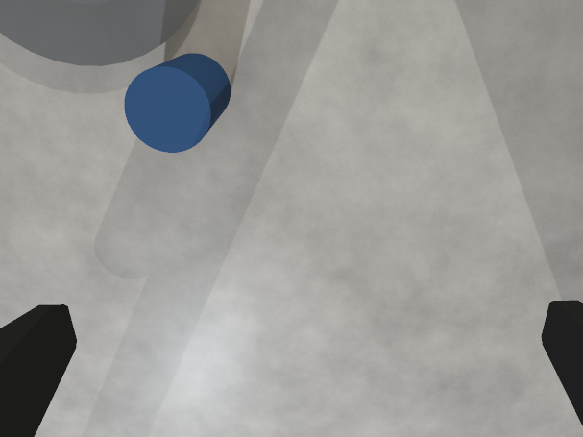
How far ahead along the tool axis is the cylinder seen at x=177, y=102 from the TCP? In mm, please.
About 212 mm.
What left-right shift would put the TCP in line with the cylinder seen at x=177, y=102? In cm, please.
Left by 8.0 cm.
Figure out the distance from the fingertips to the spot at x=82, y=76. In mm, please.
About 342 mm.
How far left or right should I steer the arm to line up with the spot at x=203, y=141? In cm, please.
Left by 8.4 cm.
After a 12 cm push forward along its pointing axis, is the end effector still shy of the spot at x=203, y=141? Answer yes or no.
Yes.
